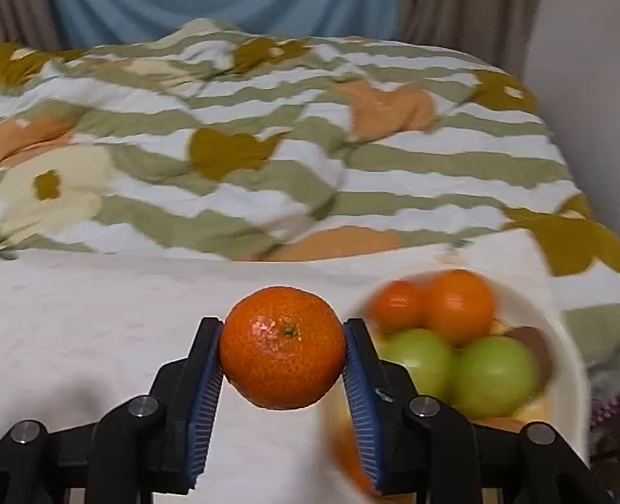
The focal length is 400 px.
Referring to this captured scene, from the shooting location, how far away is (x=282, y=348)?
102 mm

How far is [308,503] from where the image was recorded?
0.729ft

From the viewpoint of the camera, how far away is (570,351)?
0.25 metres

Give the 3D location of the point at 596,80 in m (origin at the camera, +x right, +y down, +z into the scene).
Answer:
(0.718, -0.405, 0.724)

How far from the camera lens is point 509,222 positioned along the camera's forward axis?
54.8cm

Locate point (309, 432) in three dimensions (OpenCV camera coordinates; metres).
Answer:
(0.001, 0.124, 0.255)

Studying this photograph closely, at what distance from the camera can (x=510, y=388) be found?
0.648 ft

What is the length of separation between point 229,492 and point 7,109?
1055 mm

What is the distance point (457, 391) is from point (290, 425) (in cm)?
11.5

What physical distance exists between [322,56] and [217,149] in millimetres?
480

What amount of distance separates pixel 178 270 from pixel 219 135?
0.43 meters

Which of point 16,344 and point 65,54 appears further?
point 65,54

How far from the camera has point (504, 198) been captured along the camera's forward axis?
0.65m

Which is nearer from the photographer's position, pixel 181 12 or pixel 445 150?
pixel 445 150

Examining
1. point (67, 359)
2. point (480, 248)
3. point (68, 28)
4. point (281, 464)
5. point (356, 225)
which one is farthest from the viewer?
point (68, 28)

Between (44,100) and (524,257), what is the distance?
3.205 feet

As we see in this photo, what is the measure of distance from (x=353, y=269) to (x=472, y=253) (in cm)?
11.3

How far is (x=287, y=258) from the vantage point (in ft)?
1.81

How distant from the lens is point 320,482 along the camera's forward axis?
231 millimetres

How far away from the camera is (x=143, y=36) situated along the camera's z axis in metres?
1.28

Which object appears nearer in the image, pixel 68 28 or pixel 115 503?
pixel 115 503

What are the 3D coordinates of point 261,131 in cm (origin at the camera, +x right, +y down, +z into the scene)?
(-9.6, -24.4, 78.0)

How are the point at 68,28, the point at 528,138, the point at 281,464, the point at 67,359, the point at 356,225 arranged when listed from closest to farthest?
the point at 281,464 → the point at 67,359 → the point at 356,225 → the point at 528,138 → the point at 68,28
